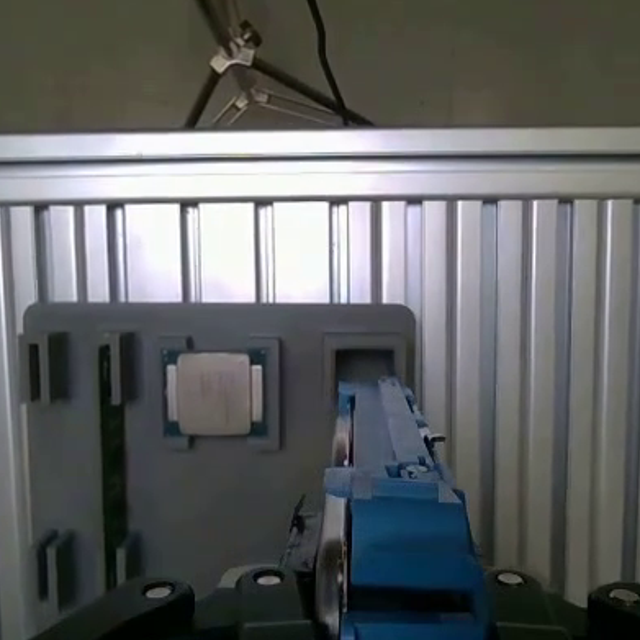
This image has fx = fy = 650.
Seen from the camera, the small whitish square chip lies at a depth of 0.326 metres.
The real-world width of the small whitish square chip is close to 0.042 metres.
